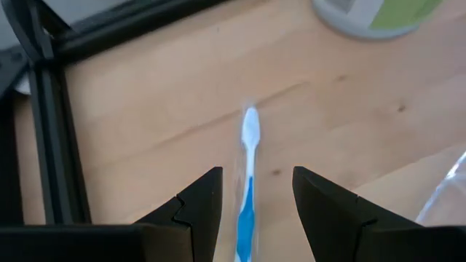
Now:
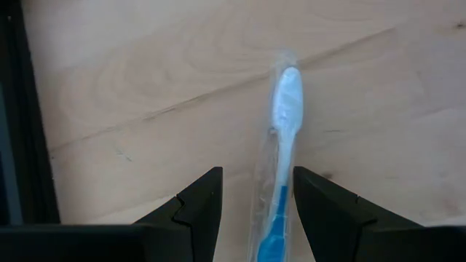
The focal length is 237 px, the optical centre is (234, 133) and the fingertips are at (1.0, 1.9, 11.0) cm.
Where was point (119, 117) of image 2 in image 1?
[134, 147]
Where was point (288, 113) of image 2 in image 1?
[250, 135]
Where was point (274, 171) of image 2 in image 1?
[244, 170]
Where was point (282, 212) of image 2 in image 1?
[251, 191]
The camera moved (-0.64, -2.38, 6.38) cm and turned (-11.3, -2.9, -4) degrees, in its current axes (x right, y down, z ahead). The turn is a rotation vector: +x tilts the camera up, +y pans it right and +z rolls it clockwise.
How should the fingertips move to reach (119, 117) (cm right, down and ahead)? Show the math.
Same point in image 1: (134, 147)
Lens distortion: small
Corrected for the turn = (134, 147) rotated by (11.3, 2.9, 4) degrees = (148, 94)
Disparity in x = 148 − 119 = 29 px
Pixels from centre = 148 − 234 = -86 px
Depth = (focal length × move right − pixels from centre × move ahead) ÷ disparity = (237 × (-0.64) − (-86) × 6.38) ÷ 29 = (-151.68 − (-548.68)) ÷ 29 = 397 ÷ 29 = 13.7 cm
Right of the camera ≈ -6.8 cm
Down from the camera ≈ -0.9 cm
Offset = (right, down, depth) − fingertips = (-6.8, -0.9, 13.7) − (1.0, 1.9, 11.0) = (-7.8, -2.8, 2.7) cm
Would closing now pinch that exact spot? no
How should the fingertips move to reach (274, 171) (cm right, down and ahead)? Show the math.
Same point in image 1: (244, 170)
Lens distortion: small
Corrected for the turn = (244, 170) rotated by (11.3, 2.9, 4) degrees = (255, 124)
Disparity in y = 124 − 171 = -47 px
Pixels from centre = 124 − 133 = -9 px
Depth = (focal length × move down − pixels from centre × move ahead) ÷ disparity = (237 × (-2.38) − (-9) × 6.38) ÷ (-47) = (-564.06 − (-57.42)) ÷ (-47) = -506.64 ÷ (-47) = 10.8 cm
Right of the camera = (x − centre x) × depth ÷ focal length = (274 − 234) × 10.8 ÷ 237 = 1.8 cm
Down from the camera = (y − centre y) × depth ÷ focal length = (171 − 133) × 10.8 ÷ 237 = 1.7 cm
Offset = (right, down, depth) − fingertips = (1.8, 1.7, 10.8) − (1.0, 1.9, 11.0) = (0.8, -0.2, -0.2) cm
Would closing now pinch that exact spot? yes
